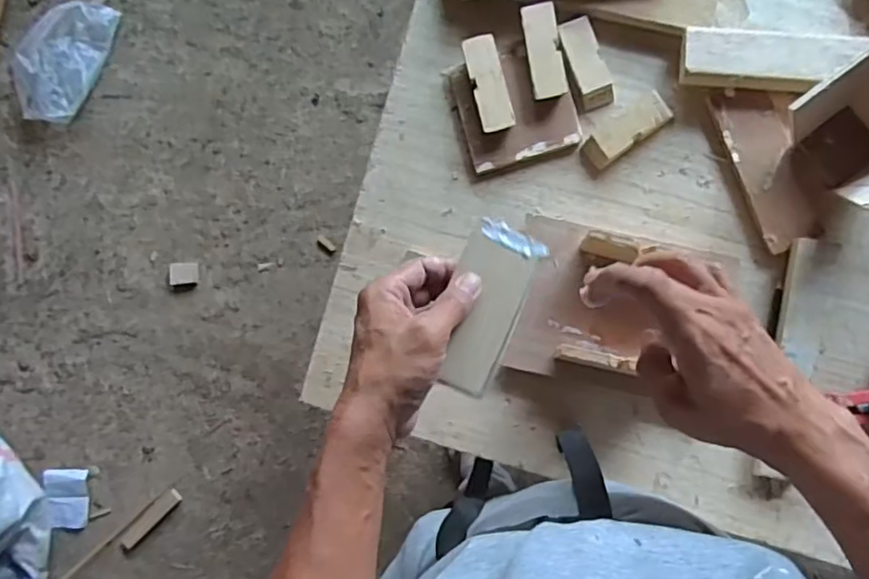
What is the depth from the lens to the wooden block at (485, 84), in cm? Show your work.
Opposite edges: (476, 36), (500, 131)
True span parallel to the image plane ≈ 9.6 cm
Apparent span = √((500 - 476)² + (131 - 36)²) = 98 px
Focal length ≈ 620 px
Depth = focal length × true span / apparent span = 620 × 9.6 / 98 = 60.7 cm
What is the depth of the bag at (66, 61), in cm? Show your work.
Opposite edges: (85, 1), (31, 120)
True span parallel to the image plane ≈ 31.0 cm
Apparent span = √((85 - 31)² + (120 - 1)²) = 131 px
Depth = focal length × true span / apparent span = 620 × 31.0 / 131 = 146.7 cm
